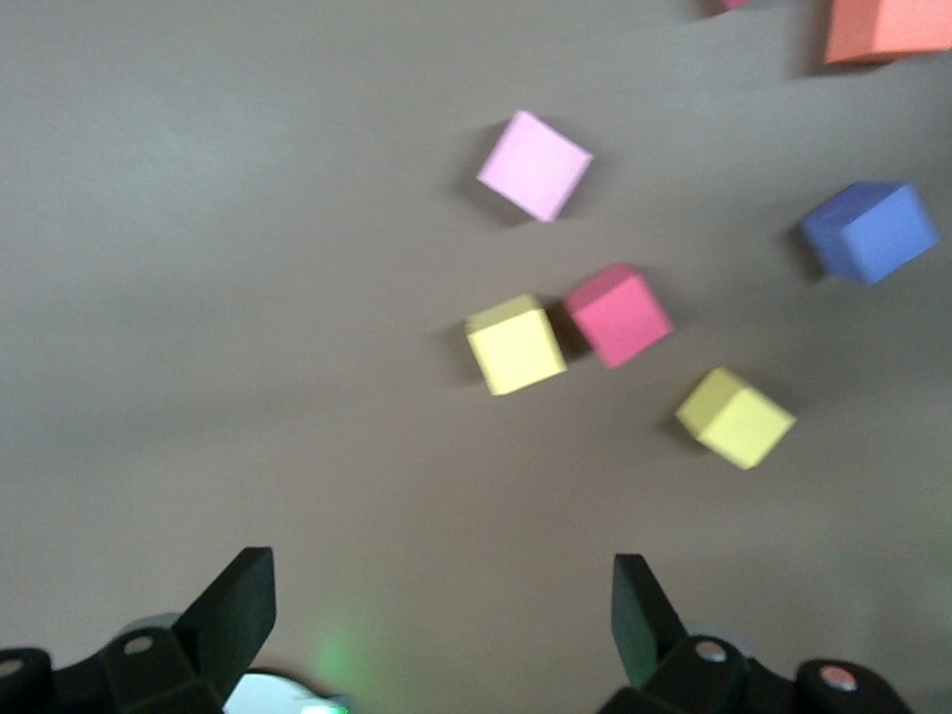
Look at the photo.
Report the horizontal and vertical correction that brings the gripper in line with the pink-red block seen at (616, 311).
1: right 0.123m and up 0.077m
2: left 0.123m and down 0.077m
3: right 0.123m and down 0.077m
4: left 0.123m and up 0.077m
1

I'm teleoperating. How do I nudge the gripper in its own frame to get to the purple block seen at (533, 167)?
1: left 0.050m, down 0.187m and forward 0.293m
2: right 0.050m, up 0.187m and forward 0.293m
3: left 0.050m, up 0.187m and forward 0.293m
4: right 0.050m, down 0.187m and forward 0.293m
2

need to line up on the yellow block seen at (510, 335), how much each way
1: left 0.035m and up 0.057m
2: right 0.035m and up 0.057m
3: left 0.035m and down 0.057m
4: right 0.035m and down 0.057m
2

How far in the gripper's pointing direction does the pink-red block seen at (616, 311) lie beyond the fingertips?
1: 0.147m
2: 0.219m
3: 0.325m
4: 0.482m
3

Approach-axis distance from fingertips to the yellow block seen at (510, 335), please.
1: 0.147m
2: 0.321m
2

